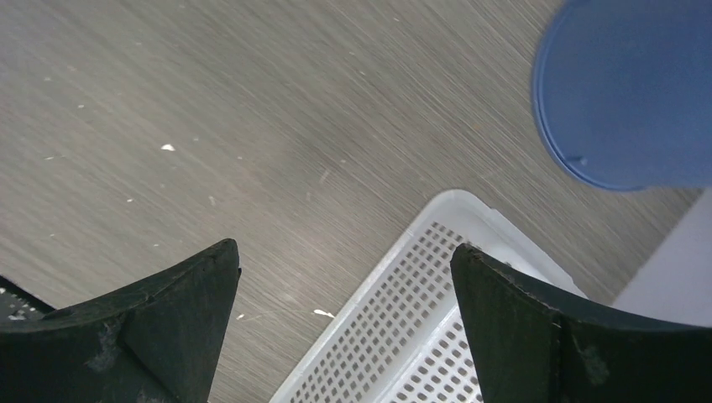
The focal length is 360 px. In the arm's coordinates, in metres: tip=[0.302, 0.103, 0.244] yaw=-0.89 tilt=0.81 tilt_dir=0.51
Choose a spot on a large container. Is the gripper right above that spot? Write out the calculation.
Large container: pixel (621, 75)
Going straight down, the gripper lands at: (309, 206)
Error right in the picture ≈ 0.255 m
Error up in the picture ≈ 0.115 m
Picture right, in the arm's axes = (cos(yaw), sin(yaw)) = (cos(-0.89), sin(-0.89)) = (0.629, -0.777)
Picture up, in the arm's axes = (-sin(yaw), cos(yaw)) = (0.777, 0.629)
Move = error right × picture right + error up × picture up = 0.255 × (0.629, -0.777) + 0.115 × (0.777, 0.629) = (0.250, -0.126) m
Goal = tip + move = (0.302, 0.103) + (0.250, -0.126) = (0.552, -0.023) m
Distance to move = √(0.250² + (-0.126)²) = 0.280 m
Lined up (within 0.02 m)? 0.280 ≥ 0.02, so no
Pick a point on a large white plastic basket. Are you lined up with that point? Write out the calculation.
Large white plastic basket: pixel (389, 354)
Going straight down, the gripper lands at: (309, 206)
Error right in the picture ≈ 0.065 m
Error up in the picture ≈ -0.127 m
Picture right, in the arm's axes = (cos(yaw), sin(yaw)) = (cos(-0.89), sin(-0.89)) = (0.629, -0.777)
Picture up, in the arm's axes = (-sin(yaw), cos(yaw)) = (0.777, 0.629)
Move = error right × picture right + error up × picture up = 0.065 × (0.629, -0.777) + (-0.127) × (0.777, 0.629) = (-0.058, -0.130) m
Goal = tip + move = (0.302, 0.103) + (-0.058, -0.130) = (0.244, -0.027) m
Distance to move = √((-0.058)² + (-0.130)²) = 0.142 m
Lined up (within 0.02 m)? 0.142 ≥ 0.02, so no
